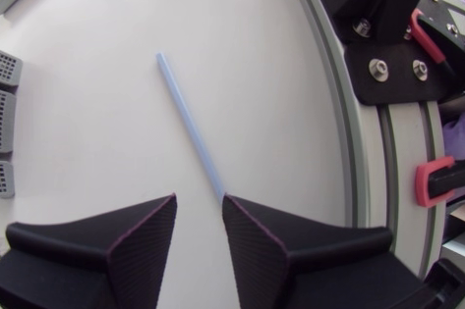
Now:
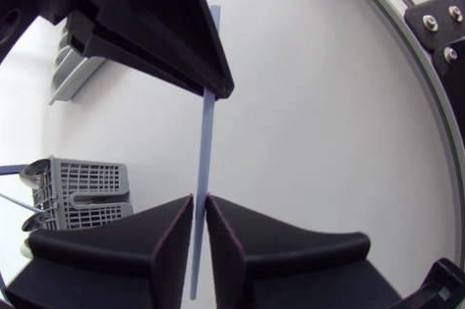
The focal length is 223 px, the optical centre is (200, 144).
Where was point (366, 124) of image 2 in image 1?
[227, 19]
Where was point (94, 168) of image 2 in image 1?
out of view
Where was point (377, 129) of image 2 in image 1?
[239, 25]
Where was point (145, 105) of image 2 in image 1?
[56, 9]
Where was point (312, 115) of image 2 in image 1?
[178, 10]
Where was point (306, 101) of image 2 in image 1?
[177, 0]
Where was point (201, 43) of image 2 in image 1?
moved
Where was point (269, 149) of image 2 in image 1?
[133, 35]
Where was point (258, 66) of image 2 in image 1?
out of view
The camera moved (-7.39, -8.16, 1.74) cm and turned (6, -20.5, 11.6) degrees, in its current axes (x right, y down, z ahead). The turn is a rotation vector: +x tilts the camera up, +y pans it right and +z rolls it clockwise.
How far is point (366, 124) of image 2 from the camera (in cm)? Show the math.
Same point in image 1: (227, 19)
Lens distortion: too large to triangulate
Estimated depth ~ 14.6 cm
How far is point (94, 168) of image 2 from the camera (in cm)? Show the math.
Same point in image 1: out of view, so can't triangulate
Estimated depth ~ 28.1 cm
